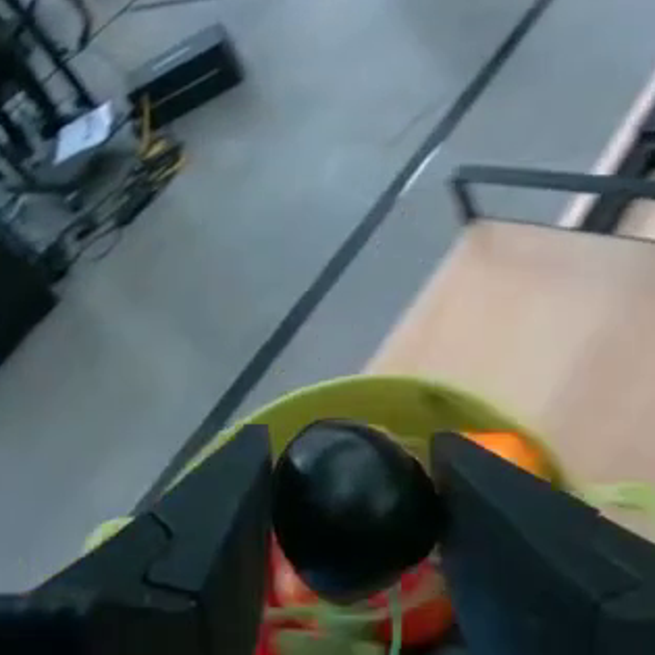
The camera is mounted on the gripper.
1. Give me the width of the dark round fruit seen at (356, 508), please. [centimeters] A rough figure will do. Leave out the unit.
2
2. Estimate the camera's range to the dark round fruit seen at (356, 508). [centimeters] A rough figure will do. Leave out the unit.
9
